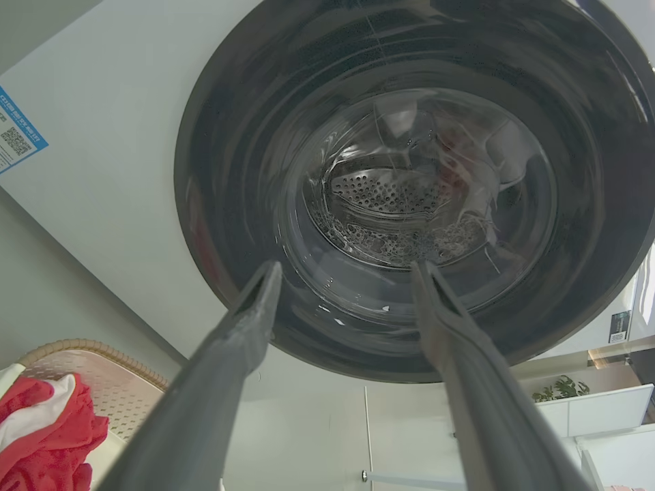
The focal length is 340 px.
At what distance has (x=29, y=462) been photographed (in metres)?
0.30

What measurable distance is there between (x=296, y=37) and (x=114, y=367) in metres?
0.39

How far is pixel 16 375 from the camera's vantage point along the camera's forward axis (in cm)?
27.9

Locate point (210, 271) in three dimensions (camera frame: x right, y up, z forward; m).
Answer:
(-0.129, -0.029, 0.379)

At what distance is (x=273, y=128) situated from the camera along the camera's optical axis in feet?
0.94

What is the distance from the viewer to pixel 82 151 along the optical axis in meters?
0.34

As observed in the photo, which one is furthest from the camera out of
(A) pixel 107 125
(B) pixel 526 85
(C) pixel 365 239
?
(C) pixel 365 239

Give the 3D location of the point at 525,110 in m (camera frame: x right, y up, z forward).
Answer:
(0.158, 0.108, 0.257)

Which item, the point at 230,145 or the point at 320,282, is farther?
the point at 320,282

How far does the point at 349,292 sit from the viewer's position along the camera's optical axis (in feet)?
1.44

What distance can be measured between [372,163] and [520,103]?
0.15m

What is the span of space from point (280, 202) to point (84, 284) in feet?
1.13

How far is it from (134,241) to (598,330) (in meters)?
0.58

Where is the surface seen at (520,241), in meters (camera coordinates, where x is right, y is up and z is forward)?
(0.212, 0.004, 0.360)

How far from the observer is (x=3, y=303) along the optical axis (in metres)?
0.40

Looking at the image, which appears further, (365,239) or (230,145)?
(365,239)

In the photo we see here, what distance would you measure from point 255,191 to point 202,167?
0.05 m

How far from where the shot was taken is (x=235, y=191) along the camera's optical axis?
1.065 ft

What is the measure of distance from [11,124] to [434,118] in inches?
16.23

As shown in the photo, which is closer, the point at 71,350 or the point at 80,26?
the point at 80,26

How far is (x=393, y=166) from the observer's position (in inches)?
13.93

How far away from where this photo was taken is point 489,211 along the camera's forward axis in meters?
0.36

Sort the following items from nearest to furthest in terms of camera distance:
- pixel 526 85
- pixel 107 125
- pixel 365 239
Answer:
pixel 526 85, pixel 107 125, pixel 365 239
